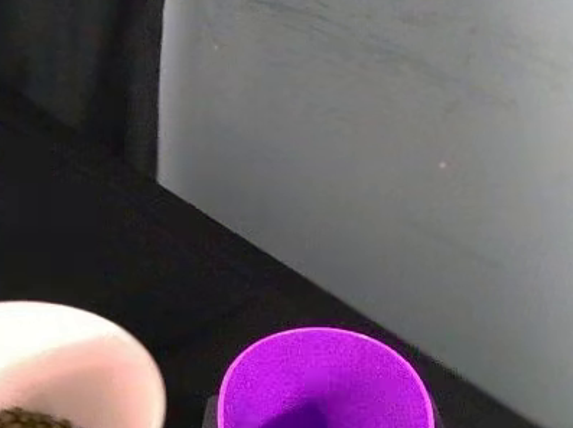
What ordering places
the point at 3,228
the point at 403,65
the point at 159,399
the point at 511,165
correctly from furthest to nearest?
1. the point at 403,65
2. the point at 511,165
3. the point at 3,228
4. the point at 159,399

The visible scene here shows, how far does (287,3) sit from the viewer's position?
0.79 meters

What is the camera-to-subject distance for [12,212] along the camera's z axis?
0.50 metres

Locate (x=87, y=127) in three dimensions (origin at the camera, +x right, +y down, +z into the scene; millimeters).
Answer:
(-320, -140, 908)

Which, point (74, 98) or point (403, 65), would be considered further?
point (74, 98)

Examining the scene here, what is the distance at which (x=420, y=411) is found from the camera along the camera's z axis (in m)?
0.15

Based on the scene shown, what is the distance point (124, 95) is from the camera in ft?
2.89

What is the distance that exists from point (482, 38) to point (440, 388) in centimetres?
41.5

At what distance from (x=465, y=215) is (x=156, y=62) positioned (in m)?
0.51

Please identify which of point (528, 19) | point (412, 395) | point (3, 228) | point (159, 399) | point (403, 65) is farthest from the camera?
point (403, 65)

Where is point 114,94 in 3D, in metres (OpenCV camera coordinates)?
(-0.269, -0.188, 0.886)

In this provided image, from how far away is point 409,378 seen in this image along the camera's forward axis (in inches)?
5.96

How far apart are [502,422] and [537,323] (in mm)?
338

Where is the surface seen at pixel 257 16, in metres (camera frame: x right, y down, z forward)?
(-0.042, -0.290, 0.827)

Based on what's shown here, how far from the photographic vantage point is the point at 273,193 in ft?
2.94

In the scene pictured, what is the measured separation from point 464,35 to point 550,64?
102 millimetres

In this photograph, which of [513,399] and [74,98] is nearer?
[513,399]

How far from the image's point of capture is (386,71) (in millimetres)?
724

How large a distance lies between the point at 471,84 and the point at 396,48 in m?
0.11

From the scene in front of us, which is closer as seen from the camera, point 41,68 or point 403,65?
point 403,65

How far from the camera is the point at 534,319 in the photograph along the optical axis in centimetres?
69.3

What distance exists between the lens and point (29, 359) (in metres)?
0.29

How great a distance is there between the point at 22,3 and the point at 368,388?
855 millimetres
